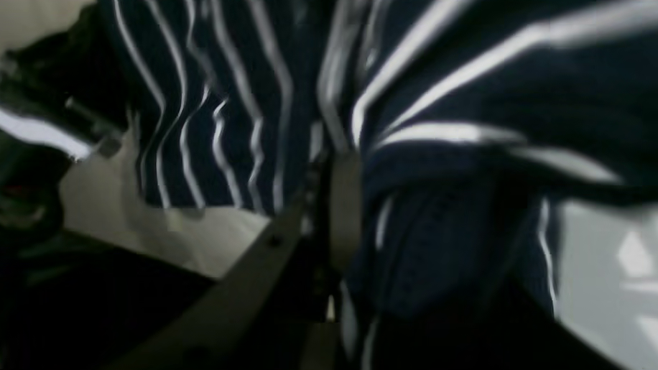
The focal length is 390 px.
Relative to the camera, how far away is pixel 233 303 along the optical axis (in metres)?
0.066

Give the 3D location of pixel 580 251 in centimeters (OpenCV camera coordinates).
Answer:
(12.0, 3.2, 17.5)

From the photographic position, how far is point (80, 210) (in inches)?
20.31

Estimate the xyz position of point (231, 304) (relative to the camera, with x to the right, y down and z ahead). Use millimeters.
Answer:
(-16, 20, 67)

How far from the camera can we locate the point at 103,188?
458 mm

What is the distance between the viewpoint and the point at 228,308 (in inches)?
2.57

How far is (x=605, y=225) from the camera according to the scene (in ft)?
0.539

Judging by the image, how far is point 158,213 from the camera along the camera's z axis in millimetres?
405

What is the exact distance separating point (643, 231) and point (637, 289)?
0.030 meters

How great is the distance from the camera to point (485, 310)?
0.064m

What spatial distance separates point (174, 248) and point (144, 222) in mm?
46

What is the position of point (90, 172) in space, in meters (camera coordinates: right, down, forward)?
(-0.261, -0.013, 0.463)

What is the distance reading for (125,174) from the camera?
41.7 centimetres

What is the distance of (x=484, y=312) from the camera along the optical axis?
63mm
